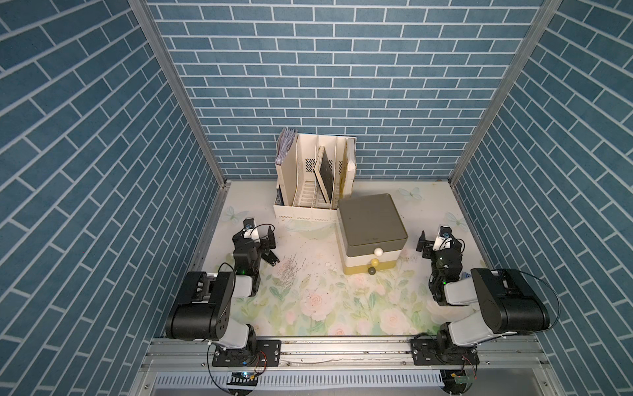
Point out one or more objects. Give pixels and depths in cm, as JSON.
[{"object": "purple paper folder", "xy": [288, 136], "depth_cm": 97.5}]
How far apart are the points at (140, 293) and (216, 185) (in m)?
0.620
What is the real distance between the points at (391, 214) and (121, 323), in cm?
85.0
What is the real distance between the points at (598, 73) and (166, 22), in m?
1.204
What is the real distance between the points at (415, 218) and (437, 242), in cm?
29.5
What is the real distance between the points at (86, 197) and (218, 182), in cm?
68.4
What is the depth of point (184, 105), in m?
0.936
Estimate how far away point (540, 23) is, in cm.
73.5
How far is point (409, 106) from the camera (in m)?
0.971
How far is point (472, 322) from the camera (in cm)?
56.4
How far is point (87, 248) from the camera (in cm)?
56.8
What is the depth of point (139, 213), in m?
0.716
